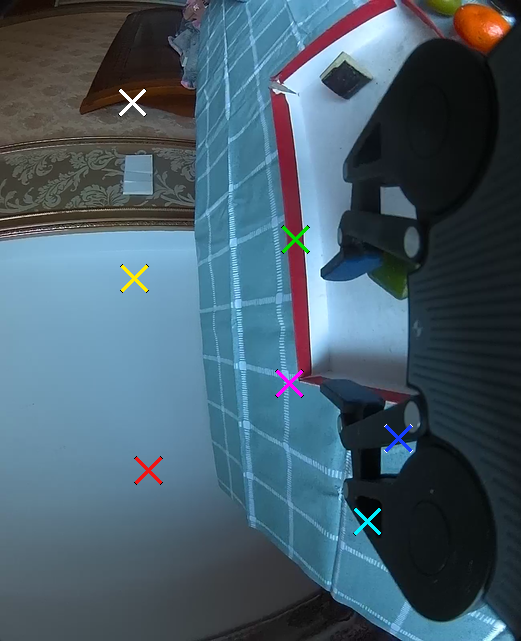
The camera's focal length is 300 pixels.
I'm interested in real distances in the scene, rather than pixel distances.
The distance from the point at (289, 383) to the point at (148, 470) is 53 centimetres.
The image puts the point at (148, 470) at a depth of 66 centimetres.
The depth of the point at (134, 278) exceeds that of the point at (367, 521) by 69 centimetres.
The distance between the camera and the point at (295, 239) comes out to 26 centimetres.
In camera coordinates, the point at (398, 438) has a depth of 7 centimetres.
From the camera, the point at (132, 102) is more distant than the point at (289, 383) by 50 centimetres.
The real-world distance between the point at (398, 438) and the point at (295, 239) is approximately 22 centimetres.
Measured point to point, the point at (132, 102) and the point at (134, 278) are 75 centimetres apart.
